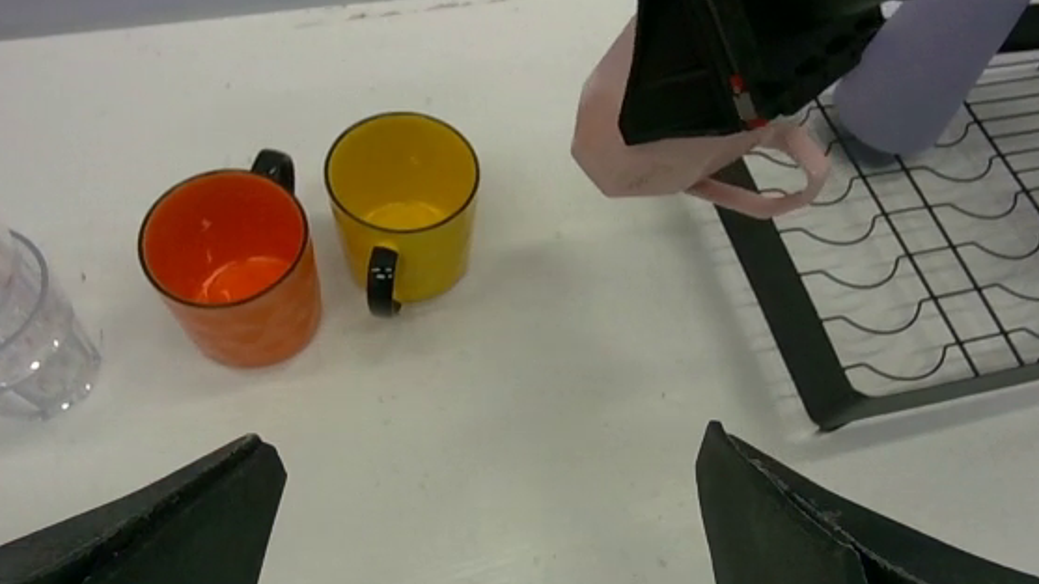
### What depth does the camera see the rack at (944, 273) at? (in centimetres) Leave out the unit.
51.3

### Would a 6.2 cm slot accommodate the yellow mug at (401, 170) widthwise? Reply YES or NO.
NO

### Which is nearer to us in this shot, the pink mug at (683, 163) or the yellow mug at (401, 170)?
pink mug

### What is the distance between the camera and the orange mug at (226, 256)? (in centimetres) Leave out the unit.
44.2

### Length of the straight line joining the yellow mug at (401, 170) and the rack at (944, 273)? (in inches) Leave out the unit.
15.2

